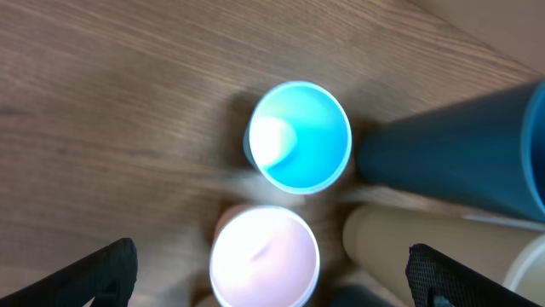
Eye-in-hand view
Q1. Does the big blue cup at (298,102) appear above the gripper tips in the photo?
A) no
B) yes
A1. B

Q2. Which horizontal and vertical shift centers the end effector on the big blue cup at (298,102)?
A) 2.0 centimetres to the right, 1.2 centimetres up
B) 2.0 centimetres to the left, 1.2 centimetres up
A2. A

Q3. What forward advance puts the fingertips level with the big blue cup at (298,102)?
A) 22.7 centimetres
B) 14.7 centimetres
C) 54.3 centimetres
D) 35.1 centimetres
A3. B

